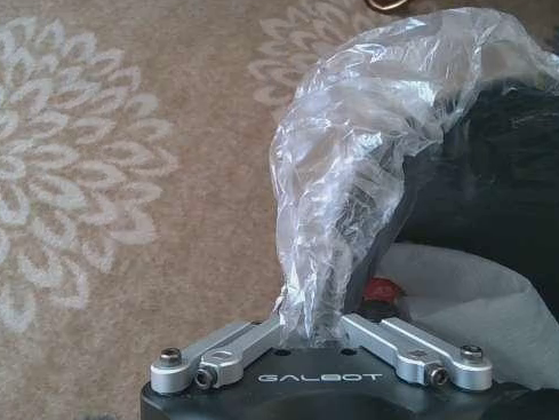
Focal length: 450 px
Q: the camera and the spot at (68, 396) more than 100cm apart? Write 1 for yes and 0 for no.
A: 0
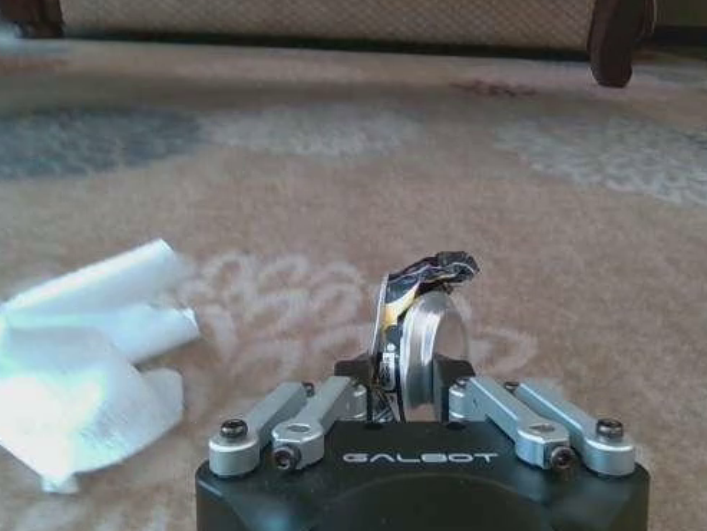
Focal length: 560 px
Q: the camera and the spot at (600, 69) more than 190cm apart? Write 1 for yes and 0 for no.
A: 0
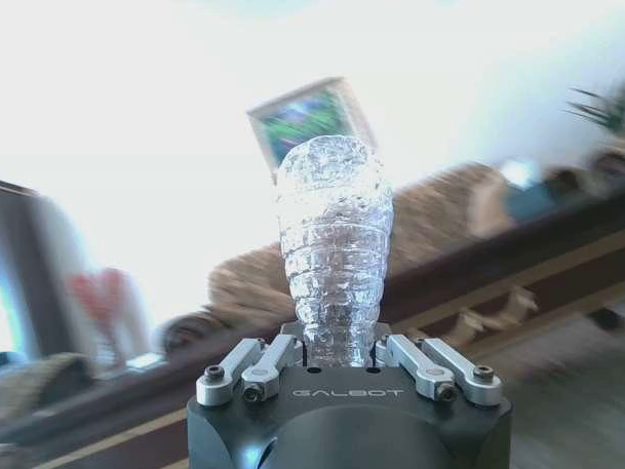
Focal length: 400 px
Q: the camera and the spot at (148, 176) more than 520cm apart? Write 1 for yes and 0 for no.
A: 0
